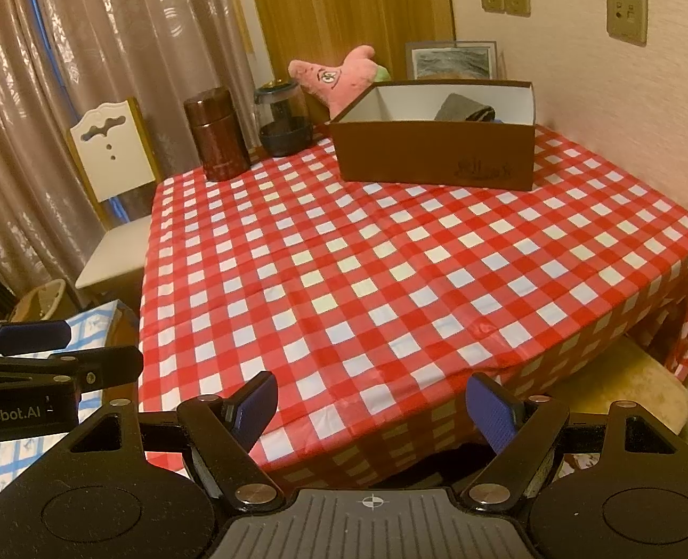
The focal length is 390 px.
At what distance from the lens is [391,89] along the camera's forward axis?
78.1 centimetres

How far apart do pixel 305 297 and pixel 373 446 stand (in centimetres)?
21.2

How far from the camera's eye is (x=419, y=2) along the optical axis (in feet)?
2.71

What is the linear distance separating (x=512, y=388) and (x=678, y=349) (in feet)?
1.45

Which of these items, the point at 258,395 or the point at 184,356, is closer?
the point at 258,395

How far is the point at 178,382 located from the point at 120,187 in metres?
1.40

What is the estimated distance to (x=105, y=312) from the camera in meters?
1.05

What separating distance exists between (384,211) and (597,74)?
48.0 centimetres

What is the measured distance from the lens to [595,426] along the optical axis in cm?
7.7

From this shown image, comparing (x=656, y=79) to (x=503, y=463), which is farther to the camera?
(x=656, y=79)

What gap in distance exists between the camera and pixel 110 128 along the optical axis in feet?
4.36

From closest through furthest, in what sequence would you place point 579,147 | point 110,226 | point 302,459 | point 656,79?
point 302,459
point 656,79
point 579,147
point 110,226

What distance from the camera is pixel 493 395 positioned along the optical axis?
10.7 centimetres

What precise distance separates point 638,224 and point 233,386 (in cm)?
59.2

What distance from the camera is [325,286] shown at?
1.684 feet

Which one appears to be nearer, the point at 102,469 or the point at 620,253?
the point at 102,469

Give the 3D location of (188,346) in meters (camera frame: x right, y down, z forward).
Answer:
(-0.198, 0.085, 0.476)

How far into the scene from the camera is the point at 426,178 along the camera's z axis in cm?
64.2

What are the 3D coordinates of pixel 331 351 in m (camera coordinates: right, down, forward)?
(-0.014, 0.078, 0.428)

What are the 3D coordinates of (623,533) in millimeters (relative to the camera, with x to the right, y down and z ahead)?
(40, 37, 38)

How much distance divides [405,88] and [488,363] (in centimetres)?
63.0

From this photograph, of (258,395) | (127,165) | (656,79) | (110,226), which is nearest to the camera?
(258,395)

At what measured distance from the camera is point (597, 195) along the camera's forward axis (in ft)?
1.75
